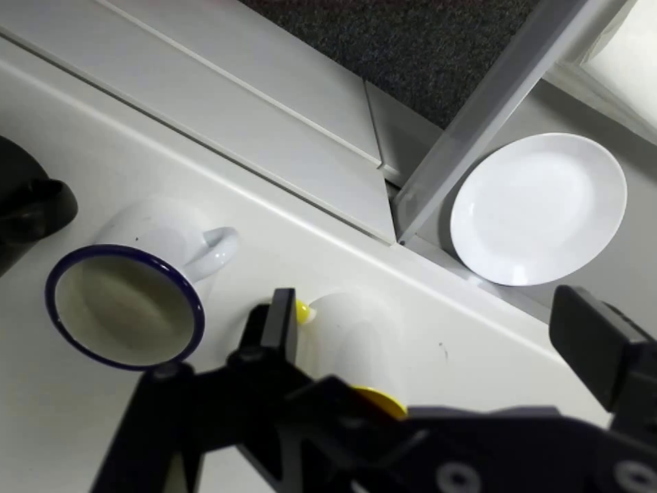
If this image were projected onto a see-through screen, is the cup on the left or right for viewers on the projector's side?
left
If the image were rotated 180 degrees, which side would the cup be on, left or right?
right
